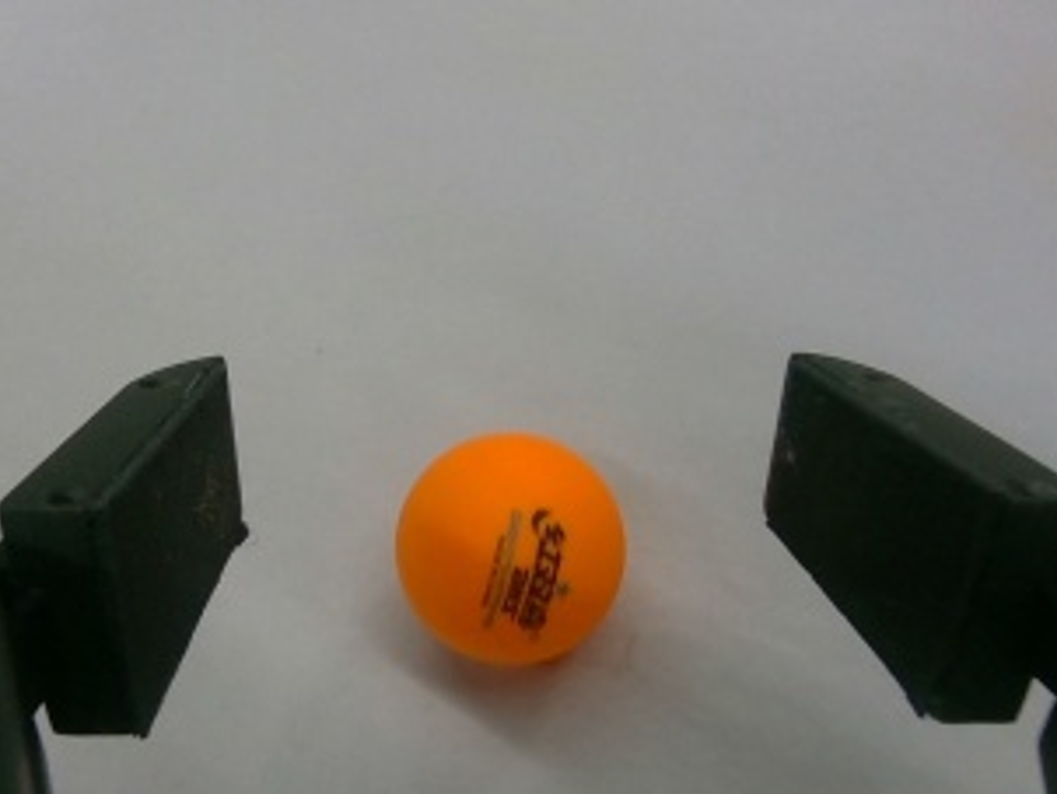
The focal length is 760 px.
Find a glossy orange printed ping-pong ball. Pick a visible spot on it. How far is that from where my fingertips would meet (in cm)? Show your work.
Where the fingertips would meet: pixel (509, 477), depth ≈ 11.2 cm
Glossy orange printed ping-pong ball: pixel (509, 540), depth ≈ 11.6 cm
Ahead = object depth - fingertip depth = 11.6 - 11.2 = 0.4 cm
Right of the fingertips ≈ 0.0 cm
Down from the fingertips ≈ 1.0 cm
Distance = √(ahead² + right² + down²) = √(0.4² + 0.0² + 1.0²) = 1.1 cm
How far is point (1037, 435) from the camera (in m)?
0.153
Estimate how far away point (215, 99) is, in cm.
25.7
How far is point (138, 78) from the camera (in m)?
0.273
